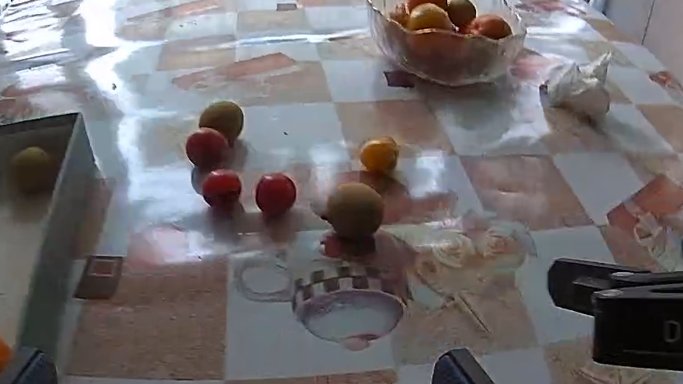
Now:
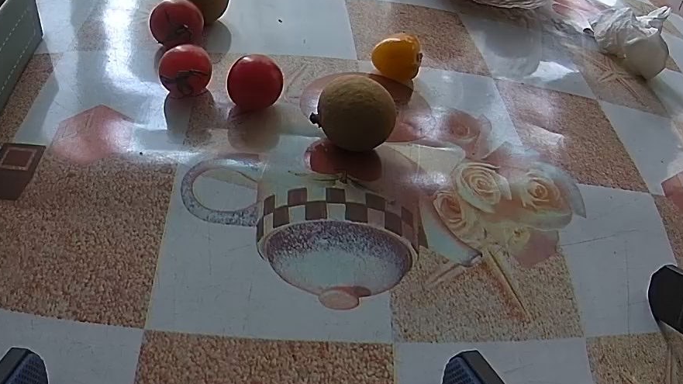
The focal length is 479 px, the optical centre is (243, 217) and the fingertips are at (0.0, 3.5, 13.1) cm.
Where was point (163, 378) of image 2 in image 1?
out of view
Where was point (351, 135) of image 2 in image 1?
[352, 227]
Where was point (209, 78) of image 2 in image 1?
[240, 193]
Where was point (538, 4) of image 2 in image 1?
[495, 76]
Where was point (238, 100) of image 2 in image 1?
[265, 208]
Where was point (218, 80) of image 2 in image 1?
[247, 194]
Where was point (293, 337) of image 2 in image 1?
[327, 373]
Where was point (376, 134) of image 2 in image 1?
[371, 225]
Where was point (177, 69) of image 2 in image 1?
[217, 189]
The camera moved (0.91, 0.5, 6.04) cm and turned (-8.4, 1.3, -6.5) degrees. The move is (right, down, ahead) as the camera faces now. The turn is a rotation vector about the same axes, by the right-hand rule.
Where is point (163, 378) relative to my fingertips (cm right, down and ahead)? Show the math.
In image 1: out of view, so can't triangulate
Depth ≈ 11.3 cm
Right of the camera ≈ -2.0 cm
Down from the camera ≈ 4.0 cm
From the fingertips = (right, down, depth) - fingertips = (-2.0, 4.0, 11.3) - (0.0, 3.5, 13.1) = (-2.0, 0.5, -1.8) cm
Between the fingers? yes
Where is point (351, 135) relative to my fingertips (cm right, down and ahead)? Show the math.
In image 1: (352, 227)
Lens distortion: too large to triangulate
Depth ≈ 15.1 cm
Right of the camera = (x - centre x) × depth / focal length = (351 - 243) × 15.1 / 479 = 3.4 cm
Down from the camera = (y - centre y) × depth / focal length = (135 - 217) × 15.1 / 479 = -2.6 cm
From the fingertips = (right, down, depth) - fingertips = (3.4, -2.6, 15.1) - (0.0, 3.5, 13.1) = (3.4, -6.1, 2.0) cm
Between the fingers? no
